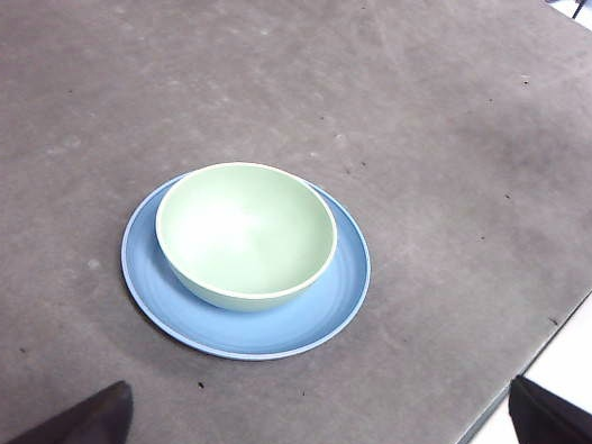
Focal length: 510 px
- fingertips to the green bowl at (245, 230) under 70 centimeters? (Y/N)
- Y
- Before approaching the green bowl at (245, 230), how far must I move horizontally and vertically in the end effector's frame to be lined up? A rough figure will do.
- 0.07 meters to the left, 0.05 meters down
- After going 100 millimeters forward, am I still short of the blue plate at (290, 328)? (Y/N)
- Y
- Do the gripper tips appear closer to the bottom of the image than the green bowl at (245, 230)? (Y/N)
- Y
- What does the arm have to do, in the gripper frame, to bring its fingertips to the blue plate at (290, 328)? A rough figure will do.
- 0.03 meters to the left, 0.11 meters down, 0.26 meters forward
